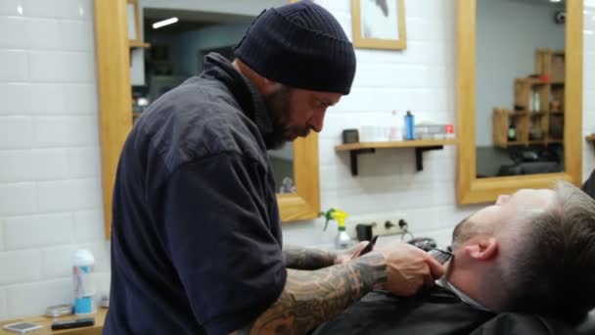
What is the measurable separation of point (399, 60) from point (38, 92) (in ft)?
5.31

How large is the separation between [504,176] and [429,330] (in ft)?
6.17

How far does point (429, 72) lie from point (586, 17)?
1147 mm

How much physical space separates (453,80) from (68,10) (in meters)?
1.84

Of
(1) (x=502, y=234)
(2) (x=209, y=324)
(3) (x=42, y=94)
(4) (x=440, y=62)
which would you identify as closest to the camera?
(2) (x=209, y=324)

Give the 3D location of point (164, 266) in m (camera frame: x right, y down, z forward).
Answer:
(-0.27, 0.20, 1.16)

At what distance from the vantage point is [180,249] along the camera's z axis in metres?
1.03

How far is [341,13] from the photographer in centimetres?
261

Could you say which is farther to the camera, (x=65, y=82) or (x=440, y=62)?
(x=440, y=62)

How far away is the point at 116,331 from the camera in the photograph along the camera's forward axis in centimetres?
129

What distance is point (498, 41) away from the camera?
3.11 metres

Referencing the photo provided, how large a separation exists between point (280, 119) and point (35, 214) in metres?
1.21

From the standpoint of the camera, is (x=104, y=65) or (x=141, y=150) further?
(x=104, y=65)

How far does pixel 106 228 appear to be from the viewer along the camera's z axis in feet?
7.23

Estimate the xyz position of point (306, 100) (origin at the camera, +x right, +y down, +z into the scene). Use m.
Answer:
(0.02, -0.16, 1.37)

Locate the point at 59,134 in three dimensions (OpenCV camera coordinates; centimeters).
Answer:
(-89, -12, 213)

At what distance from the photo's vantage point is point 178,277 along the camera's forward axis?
116 cm

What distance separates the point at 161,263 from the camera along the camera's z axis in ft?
3.79

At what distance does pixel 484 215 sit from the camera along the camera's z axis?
153 cm

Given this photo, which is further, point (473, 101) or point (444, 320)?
point (473, 101)

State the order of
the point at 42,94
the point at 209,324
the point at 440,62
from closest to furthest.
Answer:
the point at 209,324
the point at 42,94
the point at 440,62

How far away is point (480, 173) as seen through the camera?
9.95 feet

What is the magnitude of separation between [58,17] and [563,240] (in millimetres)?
1850
